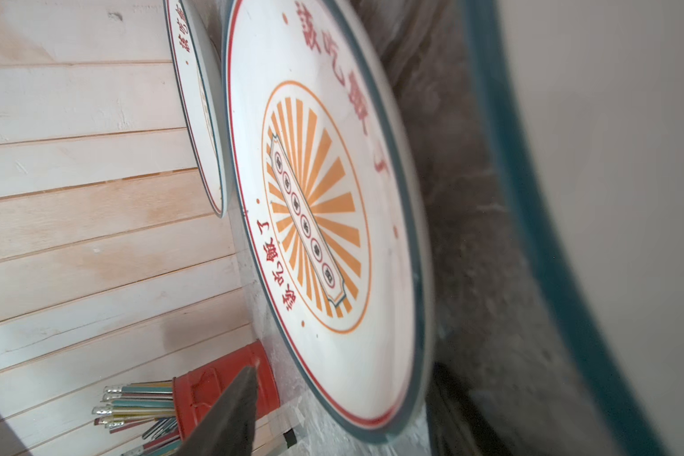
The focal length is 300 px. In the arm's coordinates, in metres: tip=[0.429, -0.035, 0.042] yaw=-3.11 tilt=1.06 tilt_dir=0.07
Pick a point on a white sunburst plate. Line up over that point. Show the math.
White sunburst plate: at (327, 181)
Going straight down, the gripper lands at: (404, 343)
Error right in the picture ≈ -0.044 m
Error up in the picture ≈ 0.043 m
Picture right, in the arm's axes = (cos(yaw), sin(yaw)) = (cos(-3.11), sin(-3.11)) = (-1.000, -0.032)
Picture up, in the arm's axes = (-sin(yaw), cos(yaw)) = (0.032, -1.000)
Move = error right × picture right + error up × picture up = -0.044 × (-1.000, -0.032) + 0.043 × (0.032, -1.000) = (0.045, -0.042) m
New position = tip + move = (0.429, -0.035) + (0.045, -0.042) = (0.474, -0.077) m
Length of the move = √(0.045² + (-0.042)²) = 0.062 m
Lined up already (within 0.02 m)? 0.062 ≥ 0.02, so no
